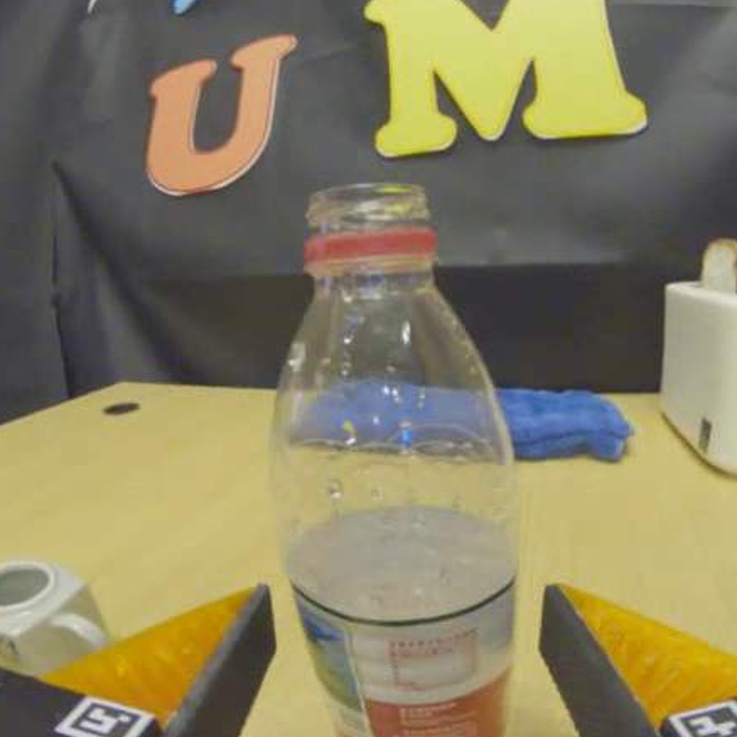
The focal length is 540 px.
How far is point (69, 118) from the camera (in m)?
0.980
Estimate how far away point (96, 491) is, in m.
0.439
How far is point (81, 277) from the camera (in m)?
0.982
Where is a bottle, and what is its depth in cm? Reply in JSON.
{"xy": [392, 464], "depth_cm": 11.5}
